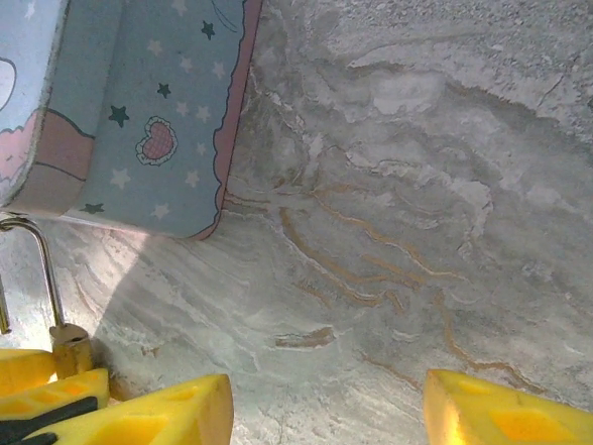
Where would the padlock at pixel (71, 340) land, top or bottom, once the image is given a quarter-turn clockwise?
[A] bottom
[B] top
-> [B]
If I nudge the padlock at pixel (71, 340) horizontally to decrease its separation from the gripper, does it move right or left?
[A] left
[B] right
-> [B]
